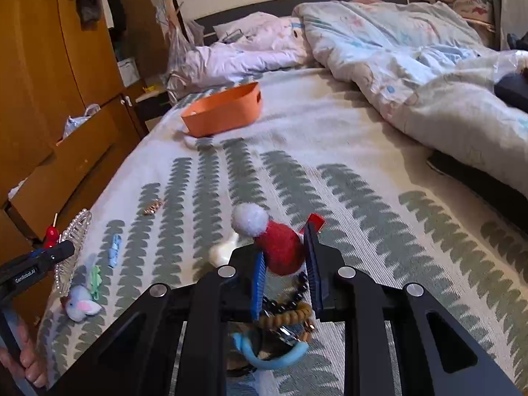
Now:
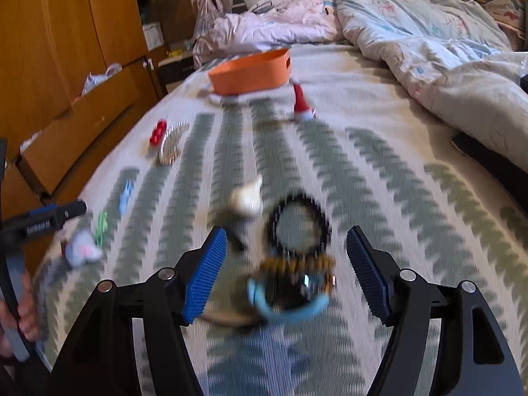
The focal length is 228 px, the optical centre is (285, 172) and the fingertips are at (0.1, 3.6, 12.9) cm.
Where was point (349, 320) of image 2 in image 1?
[332, 361]
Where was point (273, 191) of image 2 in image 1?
[250, 241]
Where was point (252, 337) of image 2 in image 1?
[245, 378]
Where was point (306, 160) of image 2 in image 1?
[280, 206]
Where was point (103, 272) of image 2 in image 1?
[104, 326]
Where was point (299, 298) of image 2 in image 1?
[282, 344]
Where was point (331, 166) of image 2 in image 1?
[305, 211]
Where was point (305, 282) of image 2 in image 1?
[283, 329]
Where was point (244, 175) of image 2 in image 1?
[223, 225]
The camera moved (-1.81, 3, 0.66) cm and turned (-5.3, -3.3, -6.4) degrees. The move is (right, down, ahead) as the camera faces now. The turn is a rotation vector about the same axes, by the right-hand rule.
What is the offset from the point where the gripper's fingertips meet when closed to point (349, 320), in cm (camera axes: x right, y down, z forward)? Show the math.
In image 1: (332, 361)
Lens distortion: too large to triangulate
Estimated depth ≈ 13.6 cm
Right of the camera ≈ 4.7 cm
Down from the camera ≈ 10.8 cm
From the fingertips = (right, down, depth) - fingertips = (4.7, 10.8, 13.6) - (0.1, 3.6, 12.9) = (4.6, 7.2, 0.7) cm
Would closing now pinch that exact spot? no
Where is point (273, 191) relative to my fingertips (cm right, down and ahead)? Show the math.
In image 1: (250, 241)
Lens distortion: too large to triangulate
Estimated depth ≈ 23.6 cm
Right of the camera = (x - centre x) × depth / focal length = (273 - 285) × 23.6 / 228 = -1.2 cm
Down from the camera = (y - centre y) × depth / focal length = (191 - 172) × 23.6 / 228 = 2.0 cm
From the fingertips = (right, down, depth) - fingertips = (-1.2, 2.0, 23.6) - (0.1, 3.6, 12.9) = (-1.3, -1.6, 10.7) cm
Would closing now pinch that exact spot? no
